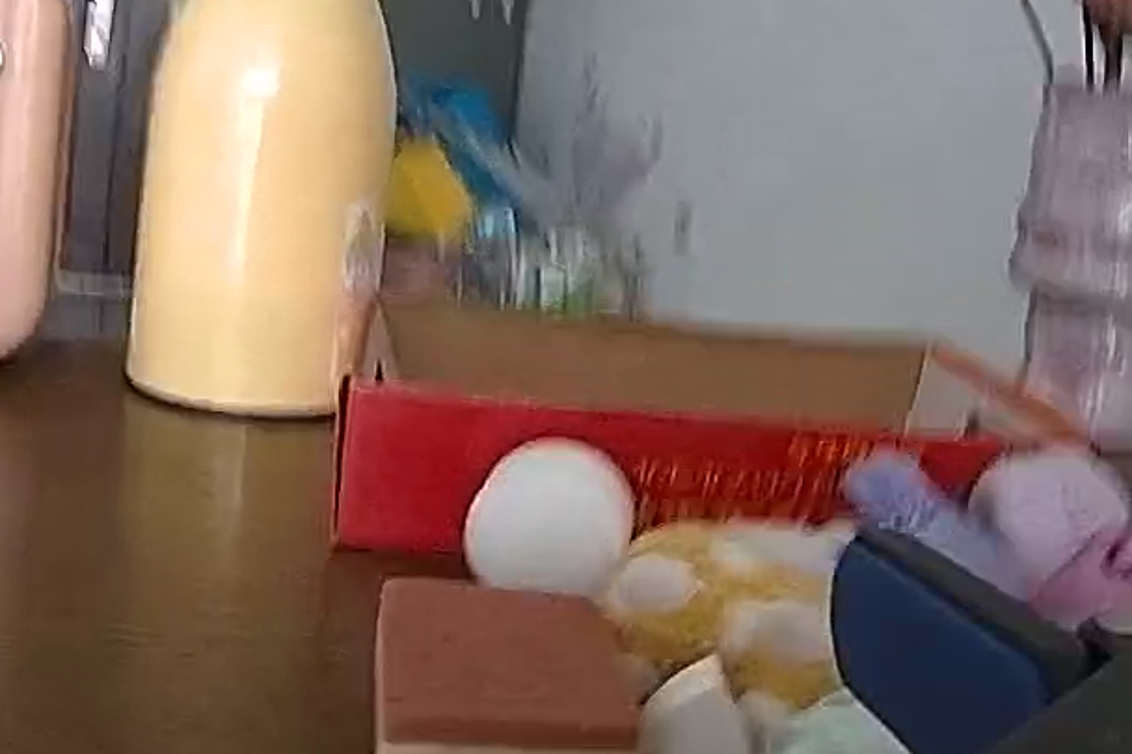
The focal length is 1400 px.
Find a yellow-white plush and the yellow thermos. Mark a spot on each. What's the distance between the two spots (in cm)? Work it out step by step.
Yellow-white plush: pixel (728, 591), depth ~ 40.1 cm
Yellow thermos: pixel (257, 144), depth ~ 73.7 cm
Offset in the image plane ~ 22.7 cm
Depth offset = 73.7 - 40.1 = 33.6 cm
Distance = sqrt(offset in the image plane**2 + depth offset**2) = sqrt(22.7**2 + 33.6**2) = 40.5 cm
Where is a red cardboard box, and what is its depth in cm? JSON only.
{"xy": [663, 442], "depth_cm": 53.7}
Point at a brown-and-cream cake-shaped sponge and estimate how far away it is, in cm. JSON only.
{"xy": [505, 702], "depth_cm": 35.3}
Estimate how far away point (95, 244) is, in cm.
500.8
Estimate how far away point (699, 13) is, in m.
2.288
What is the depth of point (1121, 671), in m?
0.084
